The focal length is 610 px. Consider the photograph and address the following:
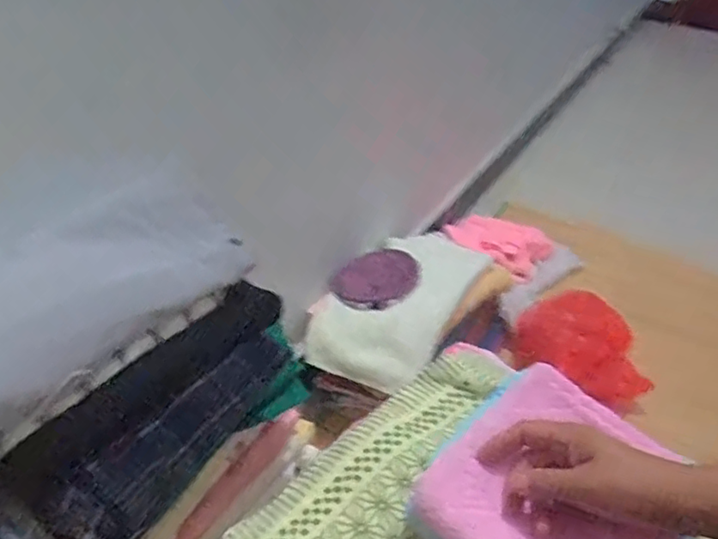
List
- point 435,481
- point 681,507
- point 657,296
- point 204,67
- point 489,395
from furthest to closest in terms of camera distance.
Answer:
point 657,296
point 204,67
point 489,395
point 435,481
point 681,507

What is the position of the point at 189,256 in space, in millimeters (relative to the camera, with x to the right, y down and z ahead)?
(-152, -12, 543)

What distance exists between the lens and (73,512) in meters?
0.473

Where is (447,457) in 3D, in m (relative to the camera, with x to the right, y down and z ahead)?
(0.069, 0.147, 0.475)

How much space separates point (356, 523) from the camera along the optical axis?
0.501m

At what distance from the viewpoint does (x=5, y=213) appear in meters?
0.525

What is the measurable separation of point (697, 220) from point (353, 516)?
33.56 inches

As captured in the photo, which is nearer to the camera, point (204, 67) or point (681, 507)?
point (681, 507)

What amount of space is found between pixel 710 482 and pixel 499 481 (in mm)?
142

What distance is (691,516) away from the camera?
40.9 cm

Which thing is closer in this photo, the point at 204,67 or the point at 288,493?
the point at 288,493

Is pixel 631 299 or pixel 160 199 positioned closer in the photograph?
pixel 160 199

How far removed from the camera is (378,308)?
91.2 cm

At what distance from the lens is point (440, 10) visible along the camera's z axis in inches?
30.77

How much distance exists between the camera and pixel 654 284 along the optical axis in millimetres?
1262

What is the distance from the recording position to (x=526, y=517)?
43.8 cm

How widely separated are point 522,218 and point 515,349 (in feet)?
1.313

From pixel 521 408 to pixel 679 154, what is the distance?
513 mm

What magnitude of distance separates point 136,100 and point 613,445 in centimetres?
79.5

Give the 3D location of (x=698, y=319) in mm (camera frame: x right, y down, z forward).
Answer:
(736, 109, 1314)

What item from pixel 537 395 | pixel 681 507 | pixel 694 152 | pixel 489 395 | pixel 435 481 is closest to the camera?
pixel 681 507

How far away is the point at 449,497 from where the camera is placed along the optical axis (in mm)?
456

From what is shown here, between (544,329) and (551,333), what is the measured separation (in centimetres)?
1.7
